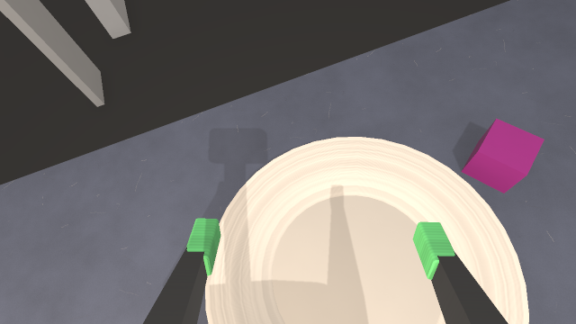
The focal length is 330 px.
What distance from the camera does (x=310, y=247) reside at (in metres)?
0.264

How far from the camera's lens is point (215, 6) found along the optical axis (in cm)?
180.6

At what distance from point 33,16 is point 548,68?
60.86 inches

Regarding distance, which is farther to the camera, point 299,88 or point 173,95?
point 173,95

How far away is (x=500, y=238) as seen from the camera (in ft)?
0.777

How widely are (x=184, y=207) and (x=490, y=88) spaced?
30.8cm

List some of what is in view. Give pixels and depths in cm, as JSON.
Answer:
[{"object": "plate", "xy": [353, 239], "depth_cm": 26.4}, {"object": "cube", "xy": [502, 156], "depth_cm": 24.9}]

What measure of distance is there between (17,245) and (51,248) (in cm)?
3.4

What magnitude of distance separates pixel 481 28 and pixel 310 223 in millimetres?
282

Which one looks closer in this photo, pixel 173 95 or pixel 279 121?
pixel 279 121

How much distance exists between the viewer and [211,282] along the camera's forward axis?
243 millimetres

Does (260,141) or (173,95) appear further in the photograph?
(173,95)

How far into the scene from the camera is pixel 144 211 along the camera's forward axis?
0.977 ft

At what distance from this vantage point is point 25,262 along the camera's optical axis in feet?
0.943

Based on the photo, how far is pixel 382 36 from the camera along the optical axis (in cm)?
158.2

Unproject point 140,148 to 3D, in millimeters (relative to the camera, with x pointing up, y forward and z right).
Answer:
(14, 330, -146)

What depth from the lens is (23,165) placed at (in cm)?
145.0

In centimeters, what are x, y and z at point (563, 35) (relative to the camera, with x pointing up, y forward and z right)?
(12.9, 34.0, 28.2)
